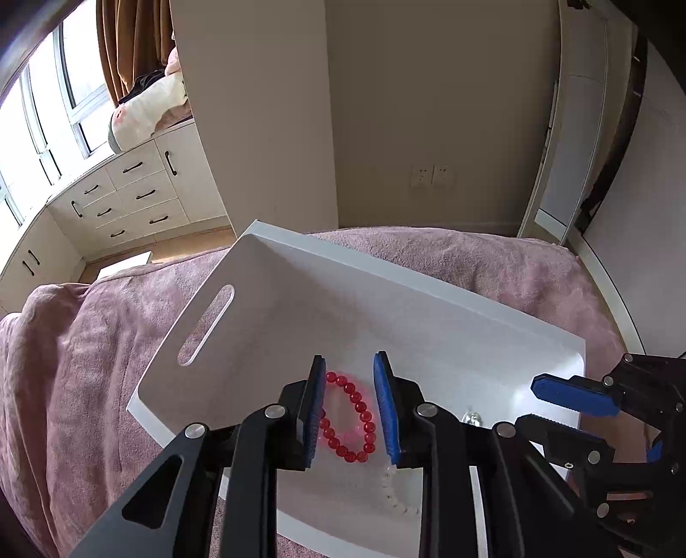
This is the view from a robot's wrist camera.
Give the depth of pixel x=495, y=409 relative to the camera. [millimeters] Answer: 205 millimeters.
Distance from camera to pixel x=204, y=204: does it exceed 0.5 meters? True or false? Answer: True.
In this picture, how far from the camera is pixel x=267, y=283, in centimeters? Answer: 24.2 centimeters.
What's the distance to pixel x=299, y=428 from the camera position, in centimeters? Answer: 7.4 centimeters.
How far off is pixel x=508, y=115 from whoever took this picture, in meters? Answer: 0.647 meters.
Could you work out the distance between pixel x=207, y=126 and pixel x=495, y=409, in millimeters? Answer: 846 millimeters.
